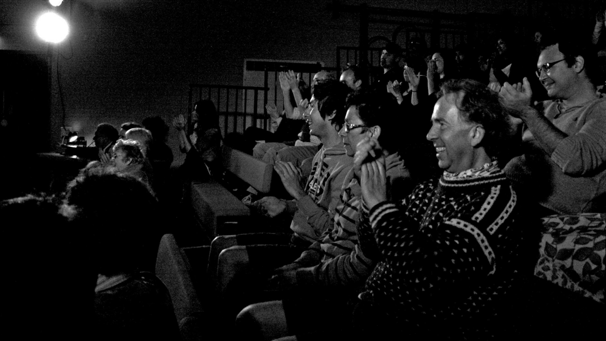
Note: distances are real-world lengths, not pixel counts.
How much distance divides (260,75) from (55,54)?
3191mm

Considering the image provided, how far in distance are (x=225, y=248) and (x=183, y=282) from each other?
85cm

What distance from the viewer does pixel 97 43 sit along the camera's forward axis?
321 inches

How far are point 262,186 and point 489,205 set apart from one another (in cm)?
252

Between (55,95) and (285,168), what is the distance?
6.82 m

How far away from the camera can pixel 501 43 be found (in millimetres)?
5273

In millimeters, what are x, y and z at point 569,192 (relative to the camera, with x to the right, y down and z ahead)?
(1101, 90, 2164)

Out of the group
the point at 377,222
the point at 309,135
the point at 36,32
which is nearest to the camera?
the point at 377,222

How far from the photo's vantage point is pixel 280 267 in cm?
227

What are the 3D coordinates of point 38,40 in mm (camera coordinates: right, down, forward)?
(-4113, -2028, 8133)

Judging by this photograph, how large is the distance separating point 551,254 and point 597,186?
769 mm

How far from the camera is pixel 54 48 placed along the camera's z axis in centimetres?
807

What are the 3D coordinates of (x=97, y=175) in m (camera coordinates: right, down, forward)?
(-0.54, 0.01, 1.39)

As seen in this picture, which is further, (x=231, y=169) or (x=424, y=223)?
(x=231, y=169)

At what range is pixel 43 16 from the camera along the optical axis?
26.4ft

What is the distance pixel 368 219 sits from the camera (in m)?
1.69

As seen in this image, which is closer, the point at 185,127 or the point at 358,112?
the point at 358,112

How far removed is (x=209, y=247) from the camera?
10.2 feet

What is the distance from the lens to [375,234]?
1.45 metres

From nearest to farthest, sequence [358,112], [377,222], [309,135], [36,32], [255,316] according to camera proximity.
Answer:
[377,222]
[255,316]
[358,112]
[309,135]
[36,32]

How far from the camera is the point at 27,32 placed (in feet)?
26.5

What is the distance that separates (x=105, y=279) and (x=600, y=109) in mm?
1979
